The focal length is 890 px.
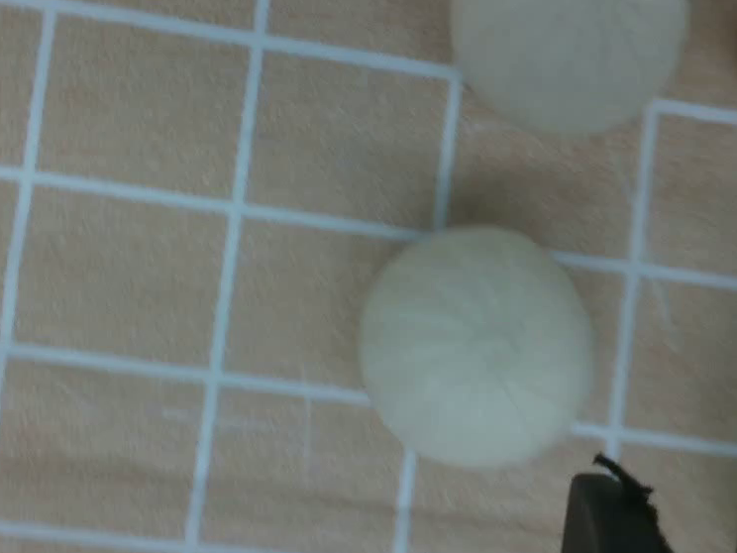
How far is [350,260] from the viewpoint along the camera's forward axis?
21.1cm

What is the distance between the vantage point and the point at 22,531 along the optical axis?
0.651 ft

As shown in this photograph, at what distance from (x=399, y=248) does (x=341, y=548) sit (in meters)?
0.071

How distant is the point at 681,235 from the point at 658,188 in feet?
0.041

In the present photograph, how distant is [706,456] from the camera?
0.215 metres

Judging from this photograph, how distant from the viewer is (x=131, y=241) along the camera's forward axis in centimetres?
20.6

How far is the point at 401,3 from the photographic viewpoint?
0.712ft

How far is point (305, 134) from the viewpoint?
212mm

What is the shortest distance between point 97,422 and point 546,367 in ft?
0.333

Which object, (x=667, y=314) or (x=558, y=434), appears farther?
(x=667, y=314)

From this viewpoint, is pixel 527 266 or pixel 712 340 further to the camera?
pixel 712 340

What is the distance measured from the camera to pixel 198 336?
206 millimetres

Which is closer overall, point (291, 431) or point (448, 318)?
point (448, 318)

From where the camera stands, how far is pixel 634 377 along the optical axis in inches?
8.46

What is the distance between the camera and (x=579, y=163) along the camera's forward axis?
0.218 meters

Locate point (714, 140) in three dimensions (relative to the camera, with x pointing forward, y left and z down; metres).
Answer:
(0.222, -0.084, -0.033)

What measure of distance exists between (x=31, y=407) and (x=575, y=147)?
0.141 m

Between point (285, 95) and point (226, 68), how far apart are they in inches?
0.60

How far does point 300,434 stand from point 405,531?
0.109 feet

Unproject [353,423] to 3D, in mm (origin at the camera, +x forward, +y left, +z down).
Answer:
(208, 4, 34)

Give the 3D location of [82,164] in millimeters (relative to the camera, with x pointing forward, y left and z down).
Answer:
(207, 66, -26)
